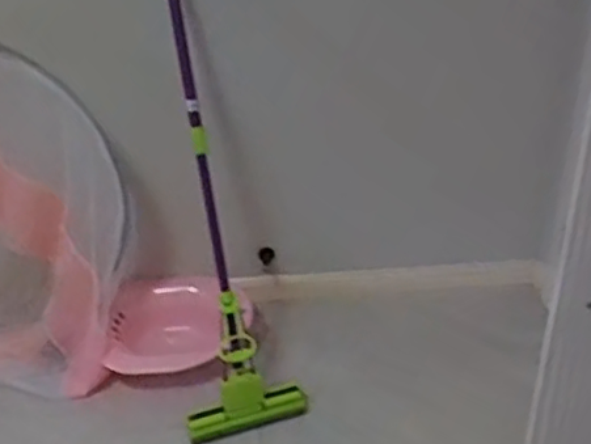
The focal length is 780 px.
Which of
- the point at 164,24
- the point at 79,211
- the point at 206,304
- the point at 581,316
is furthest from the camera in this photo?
the point at 206,304

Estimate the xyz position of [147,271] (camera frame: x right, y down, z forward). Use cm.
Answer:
(-38.6, 12.9, 205.7)

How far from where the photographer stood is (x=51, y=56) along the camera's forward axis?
176.8 centimetres

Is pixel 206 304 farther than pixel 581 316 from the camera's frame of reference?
Yes

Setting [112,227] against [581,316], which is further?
[112,227]

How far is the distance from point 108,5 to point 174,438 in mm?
963

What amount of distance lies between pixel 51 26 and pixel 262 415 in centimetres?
100.4

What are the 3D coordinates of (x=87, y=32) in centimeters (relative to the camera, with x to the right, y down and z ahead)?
(-46.1, -42.0, 172.6)

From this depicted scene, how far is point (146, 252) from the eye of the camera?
6.624ft

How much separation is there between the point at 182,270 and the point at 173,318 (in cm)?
16.1

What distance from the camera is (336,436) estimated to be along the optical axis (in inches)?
72.55

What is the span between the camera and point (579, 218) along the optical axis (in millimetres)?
691

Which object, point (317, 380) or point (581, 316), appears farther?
point (317, 380)

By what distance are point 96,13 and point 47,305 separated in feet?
2.38

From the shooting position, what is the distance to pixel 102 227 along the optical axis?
1.90m

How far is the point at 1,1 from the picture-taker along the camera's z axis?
5.674 ft

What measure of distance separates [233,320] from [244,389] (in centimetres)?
16.7

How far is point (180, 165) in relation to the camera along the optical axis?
5.996 feet

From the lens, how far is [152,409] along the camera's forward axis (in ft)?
5.87

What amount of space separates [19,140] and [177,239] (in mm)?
442

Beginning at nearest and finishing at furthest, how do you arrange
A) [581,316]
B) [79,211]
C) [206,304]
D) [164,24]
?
[581,316] < [164,24] < [79,211] < [206,304]

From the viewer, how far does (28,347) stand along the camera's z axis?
6.419 feet

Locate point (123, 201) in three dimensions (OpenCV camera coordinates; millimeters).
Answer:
(-415, -51, 1904)
